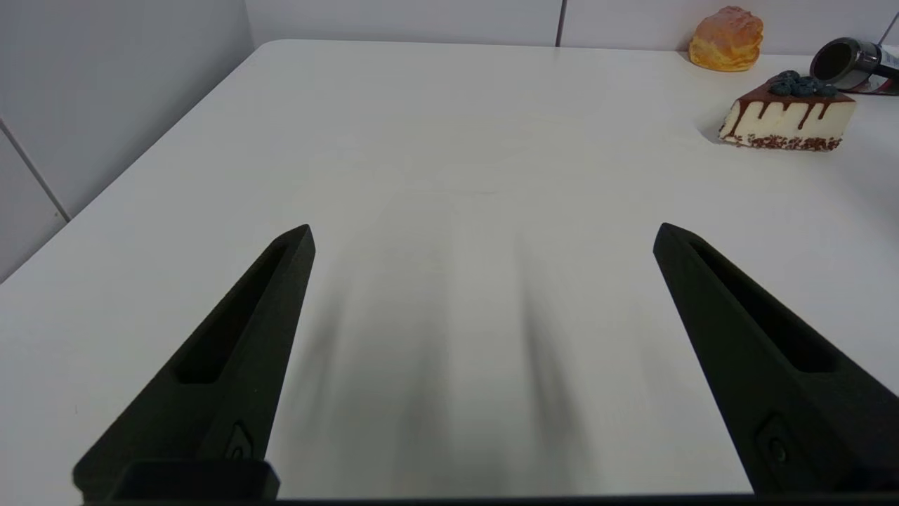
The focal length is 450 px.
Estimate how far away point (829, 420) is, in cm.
6.6
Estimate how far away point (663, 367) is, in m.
0.216
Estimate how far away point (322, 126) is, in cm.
40.1
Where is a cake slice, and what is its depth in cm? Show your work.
Position in the image: (791, 114)
Edge pixels: (732, 106), (851, 113)
Span in the image = √((851 − 732)² + (113 − 106)²) = 119 px
Physical span ≈ 9.1 cm
Depth = focal length × physical span / span in the image = 450 × 9.1 / 119 = 34.4 cm
